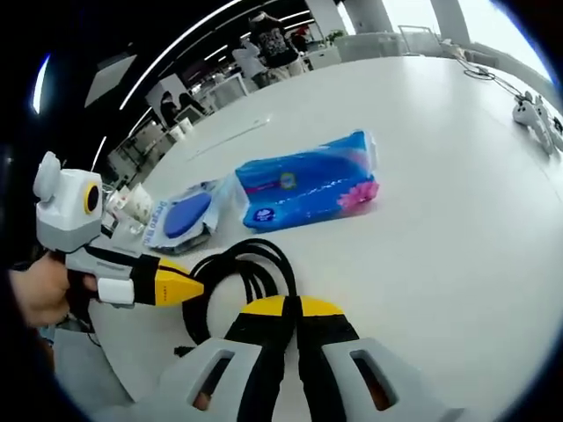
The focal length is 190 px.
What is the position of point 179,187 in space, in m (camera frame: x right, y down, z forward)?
(-0.252, -0.061, 0.365)

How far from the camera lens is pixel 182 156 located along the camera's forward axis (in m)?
0.55

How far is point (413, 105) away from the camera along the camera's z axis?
21.9 cm

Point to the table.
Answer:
(457,220)

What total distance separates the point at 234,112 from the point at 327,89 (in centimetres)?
40.4

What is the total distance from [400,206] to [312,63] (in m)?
2.98

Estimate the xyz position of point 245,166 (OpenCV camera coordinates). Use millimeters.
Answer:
(-45, -48, 179)

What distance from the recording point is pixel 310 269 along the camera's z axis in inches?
5.28

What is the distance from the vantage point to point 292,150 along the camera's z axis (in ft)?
0.82

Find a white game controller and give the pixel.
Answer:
(535,114)

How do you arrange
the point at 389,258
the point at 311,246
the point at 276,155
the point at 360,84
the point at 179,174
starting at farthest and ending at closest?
the point at 179,174 → the point at 360,84 → the point at 276,155 → the point at 311,246 → the point at 389,258

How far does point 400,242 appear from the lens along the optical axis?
0.12 meters

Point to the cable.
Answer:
(242, 268)

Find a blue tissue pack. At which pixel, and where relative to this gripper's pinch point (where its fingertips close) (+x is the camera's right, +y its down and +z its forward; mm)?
[303, 180], offset (2, -88, 49)

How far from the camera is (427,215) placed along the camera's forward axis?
0.12 meters

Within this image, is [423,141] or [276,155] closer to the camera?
[423,141]

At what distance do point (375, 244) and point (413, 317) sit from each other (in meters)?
0.06

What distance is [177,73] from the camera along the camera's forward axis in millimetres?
3505

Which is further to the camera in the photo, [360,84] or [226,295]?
[360,84]

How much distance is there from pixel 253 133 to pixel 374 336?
39.2 centimetres

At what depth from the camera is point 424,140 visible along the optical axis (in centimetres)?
16.5
